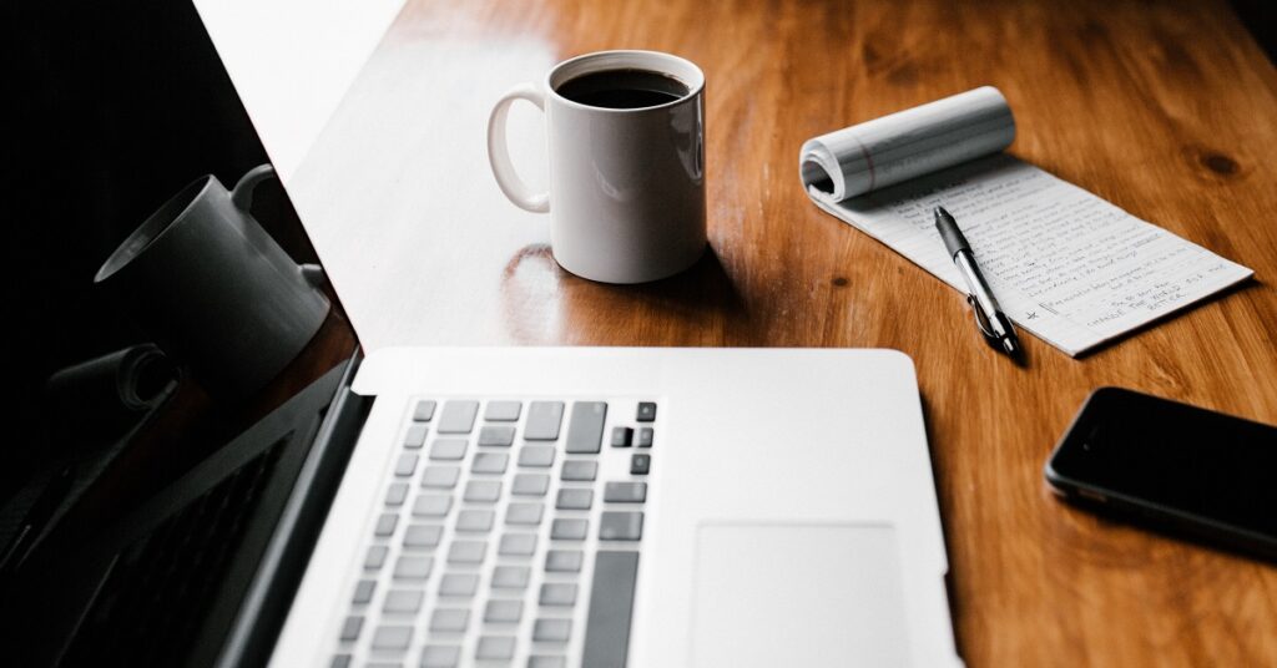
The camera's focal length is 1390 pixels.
The larger object between the notepad and the black coffee in mug seen at (x=624, y=89) turns out to be the notepad.
The distance between the lens and the white ceramic mug seen at (x=616, y=171) is 27 inches.
Looking through the camera, the black coffee in mug seen at (x=624, y=89) is about 28 inches away.
